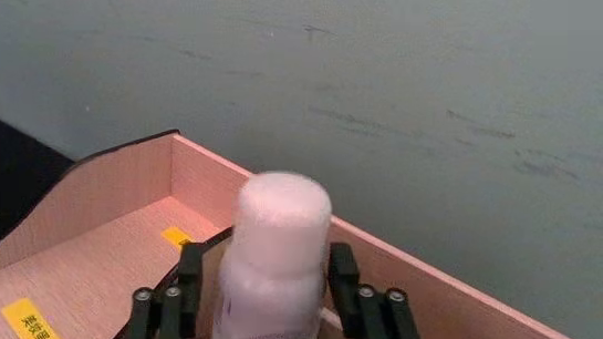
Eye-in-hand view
Q1. Give me the width of the white cap, please. (in cm) Tell me briefly.
A1. Maybe 3.5 cm.

Q2. distance from camera to the white cap? (in cm) Tell me briefly.
A2. About 15.5 cm.

